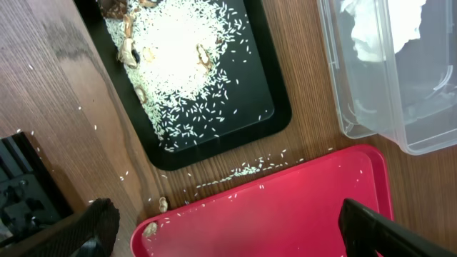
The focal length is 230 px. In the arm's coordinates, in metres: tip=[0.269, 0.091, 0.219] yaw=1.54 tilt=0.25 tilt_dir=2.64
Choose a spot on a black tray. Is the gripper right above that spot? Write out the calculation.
Black tray: pixel (258, 96)
Going straight down, the gripper lands at: (208, 114)
Gap right in the picture ≈ 0.068 m
Gap up in the picture ≈ 0.025 m
Picture right, in the arm's axes = (cos(yaw), sin(yaw)) = (cos(1.54), sin(1.54)) = (0.031, 1.000)
Picture up, in the arm's axes = (-sin(yaw), cos(yaw)) = (-1.000, 0.031)
Move = gap right · picture right + gap up · picture up = 0.068 · (0.031, 1.000) + 0.025 · (-1.000, 0.031) = (-0.023, 0.069) m
New position = tip + move = (0.269, 0.091) + (-0.023, 0.069) = (0.246, 0.160) m
Length of the move = √((-0.023)² + 0.069²) = 0.073 m
Lined up (within 0.02 m)? 0.073 ≥ 0.02, so no
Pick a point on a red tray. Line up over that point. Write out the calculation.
Red tray: pixel (270, 218)
Going straight down, the gripper lands at: (208, 114)
Gap right in the picture ≈ 0.098 m
Gap up in the picture ≈ -0.170 m
Picture right, in the arm's axes = (cos(yaw), sin(yaw)) = (cos(1.54), sin(1.54)) = (0.031, 1.000)
Picture up, in the arm's axes = (-sin(yaw), cos(yaw)) = (-1.000, 0.031)
Move = gap right · picture right + gap up · picture up = 0.098 · (0.031, 1.000) + (-0.170) · (-1.000, 0.031) = (0.173, 0.093) m
New position = tip + move = (0.269, 0.091) + (0.173, 0.093) = (0.442, 0.184) m
Length of the move = √(0.173² + 0.093²) = 0.196 m
Lined up before moving (within 0.02 m)? 0.196 ≥ 0.02, so no
